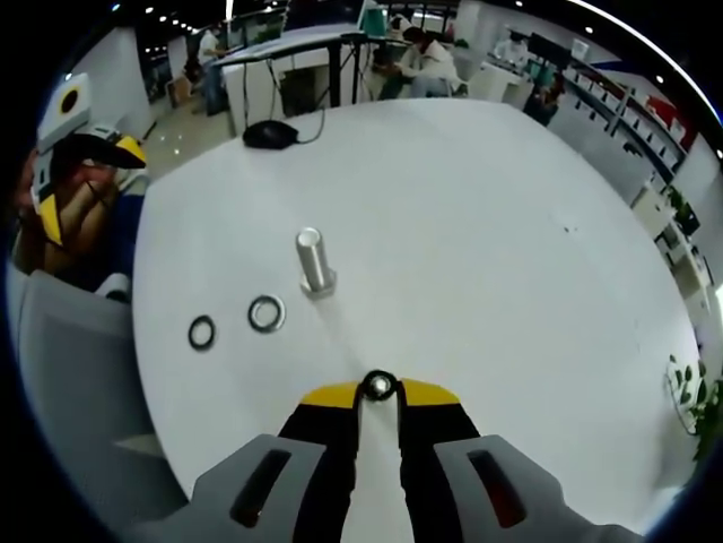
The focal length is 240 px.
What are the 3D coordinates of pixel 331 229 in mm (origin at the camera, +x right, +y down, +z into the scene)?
(-40, -48, 248)

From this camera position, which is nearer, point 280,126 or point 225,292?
point 225,292

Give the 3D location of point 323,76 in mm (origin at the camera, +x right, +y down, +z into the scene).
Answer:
(-398, -1709, 1512)

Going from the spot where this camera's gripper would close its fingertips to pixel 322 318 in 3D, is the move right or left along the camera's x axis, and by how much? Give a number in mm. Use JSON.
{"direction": "left", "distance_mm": 44}

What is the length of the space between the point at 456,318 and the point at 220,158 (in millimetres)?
432

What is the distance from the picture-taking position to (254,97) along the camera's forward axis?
4.352ft

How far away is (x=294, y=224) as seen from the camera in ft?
0.818

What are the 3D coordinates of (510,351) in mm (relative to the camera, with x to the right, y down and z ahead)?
(131, 72, 189)

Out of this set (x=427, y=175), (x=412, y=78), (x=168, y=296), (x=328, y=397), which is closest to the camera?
(x=328, y=397)

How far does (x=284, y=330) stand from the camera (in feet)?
0.624

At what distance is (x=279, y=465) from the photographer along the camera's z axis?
4.7cm

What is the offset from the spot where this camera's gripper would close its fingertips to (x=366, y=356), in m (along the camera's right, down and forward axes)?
(-0.007, 0.004, 0.058)

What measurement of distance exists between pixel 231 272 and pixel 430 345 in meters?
0.204

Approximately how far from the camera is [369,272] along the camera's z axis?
224 millimetres

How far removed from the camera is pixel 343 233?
245mm

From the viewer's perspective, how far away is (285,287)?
21.0cm

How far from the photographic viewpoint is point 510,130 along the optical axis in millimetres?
468

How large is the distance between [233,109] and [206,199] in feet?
6.209

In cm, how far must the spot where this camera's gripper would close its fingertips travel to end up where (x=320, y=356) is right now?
7.1

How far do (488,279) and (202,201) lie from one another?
378 millimetres

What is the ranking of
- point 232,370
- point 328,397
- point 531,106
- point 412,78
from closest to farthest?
1. point 328,397
2. point 232,370
3. point 412,78
4. point 531,106

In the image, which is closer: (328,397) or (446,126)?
(328,397)

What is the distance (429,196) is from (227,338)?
0.276 metres

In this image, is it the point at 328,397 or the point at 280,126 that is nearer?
the point at 328,397

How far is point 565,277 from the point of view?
0.237m

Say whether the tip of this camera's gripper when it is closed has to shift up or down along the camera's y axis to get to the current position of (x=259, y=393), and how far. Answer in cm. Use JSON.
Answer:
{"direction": "down", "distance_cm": 3.3}

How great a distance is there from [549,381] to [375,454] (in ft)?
0.591
